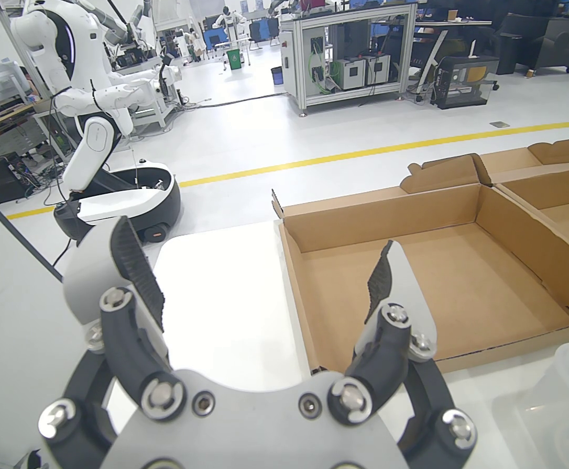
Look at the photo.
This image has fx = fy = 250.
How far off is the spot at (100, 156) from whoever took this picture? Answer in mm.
1213
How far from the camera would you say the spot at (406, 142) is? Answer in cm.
213.0
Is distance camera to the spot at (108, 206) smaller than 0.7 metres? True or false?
false
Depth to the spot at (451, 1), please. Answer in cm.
229.0
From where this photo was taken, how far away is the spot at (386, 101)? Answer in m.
2.859
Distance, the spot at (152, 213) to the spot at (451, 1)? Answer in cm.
326.8
